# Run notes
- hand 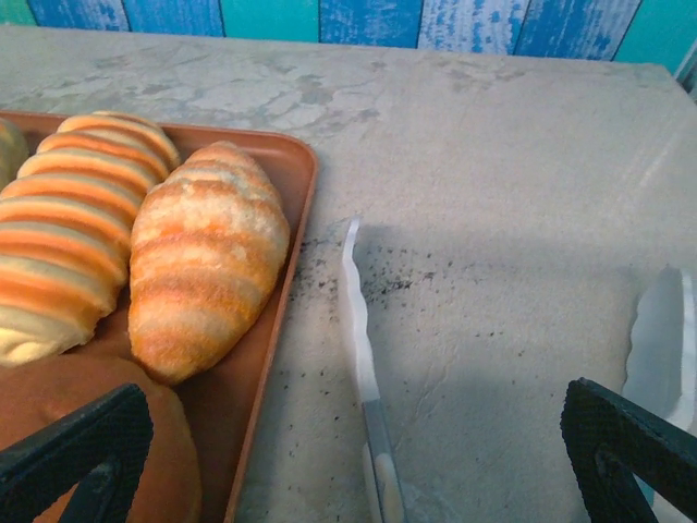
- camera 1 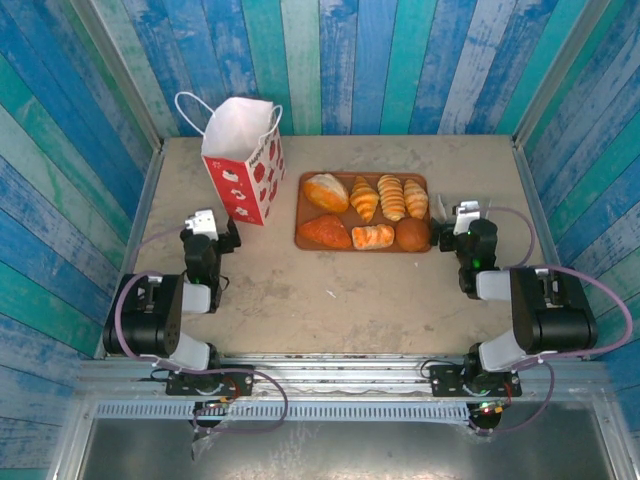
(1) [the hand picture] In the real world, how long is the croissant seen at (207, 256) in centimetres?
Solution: ~9.6 cm
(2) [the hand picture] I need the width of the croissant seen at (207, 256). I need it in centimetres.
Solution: ~6.6 cm
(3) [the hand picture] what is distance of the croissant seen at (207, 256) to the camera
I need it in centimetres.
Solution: ~16.9 cm
